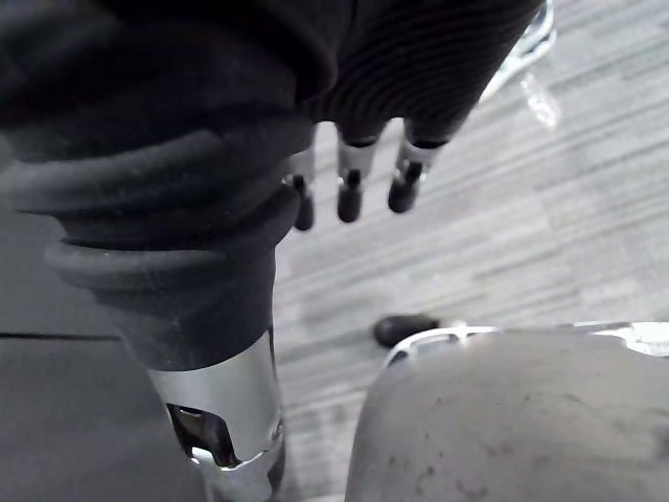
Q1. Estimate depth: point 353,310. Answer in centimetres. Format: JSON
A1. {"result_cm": 57.2}

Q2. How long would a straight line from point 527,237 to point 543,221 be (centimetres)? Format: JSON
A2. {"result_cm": 3.6}

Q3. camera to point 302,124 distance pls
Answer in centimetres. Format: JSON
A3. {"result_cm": 5.5}

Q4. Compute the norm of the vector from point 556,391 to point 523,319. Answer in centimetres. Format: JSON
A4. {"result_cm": 45.5}

